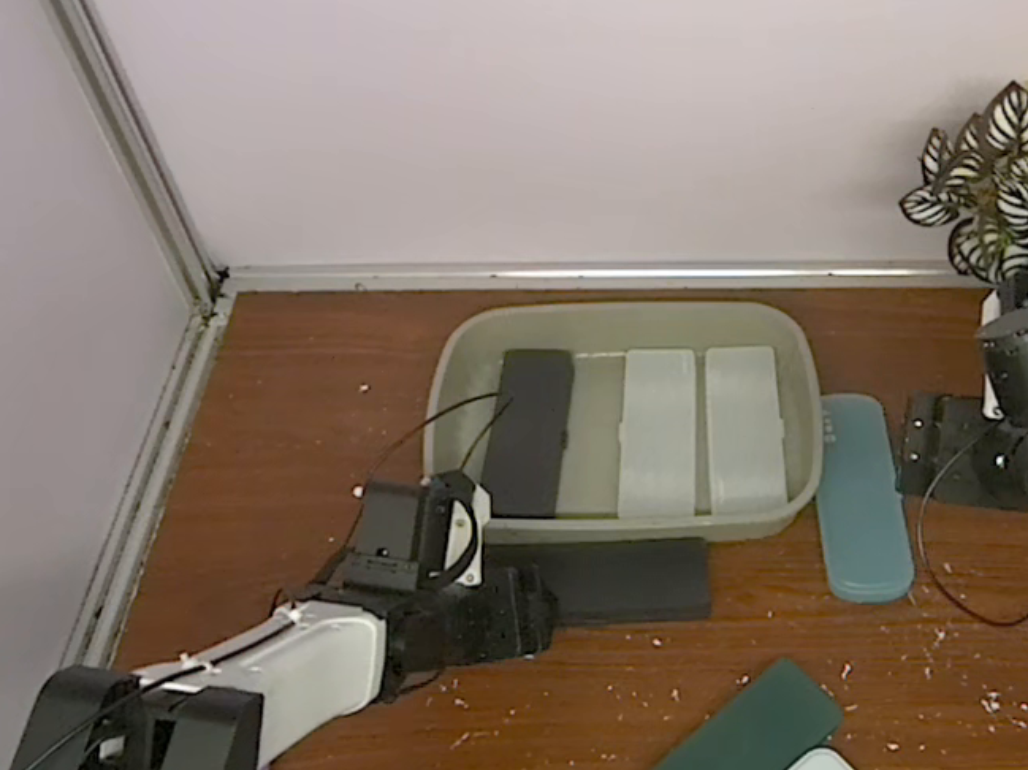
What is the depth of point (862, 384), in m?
1.101
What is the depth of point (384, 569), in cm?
75.7
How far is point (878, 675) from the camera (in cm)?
94.6
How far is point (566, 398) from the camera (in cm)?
113.7
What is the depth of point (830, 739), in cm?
91.0
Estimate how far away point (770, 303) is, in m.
1.129
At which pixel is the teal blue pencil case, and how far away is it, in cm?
(864, 501), 104.0 cm
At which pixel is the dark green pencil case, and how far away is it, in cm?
(757, 740), 89.8 cm
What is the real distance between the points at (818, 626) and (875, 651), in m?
0.052
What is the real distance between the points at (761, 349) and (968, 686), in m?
0.374
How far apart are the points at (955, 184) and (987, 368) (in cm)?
40.0
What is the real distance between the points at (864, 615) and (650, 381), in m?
0.305
